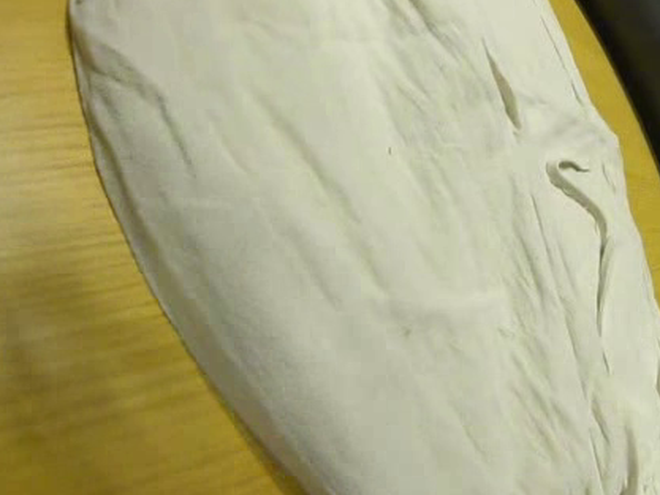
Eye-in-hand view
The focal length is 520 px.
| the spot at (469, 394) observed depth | 18.4 cm |
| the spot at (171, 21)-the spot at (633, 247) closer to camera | the spot at (171, 21) |
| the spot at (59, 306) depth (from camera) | 12.0 cm |
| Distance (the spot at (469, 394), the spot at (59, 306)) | 14.9 cm |
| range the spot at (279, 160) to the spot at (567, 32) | 54.2 cm |
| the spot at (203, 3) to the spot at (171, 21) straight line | 2.1 cm |
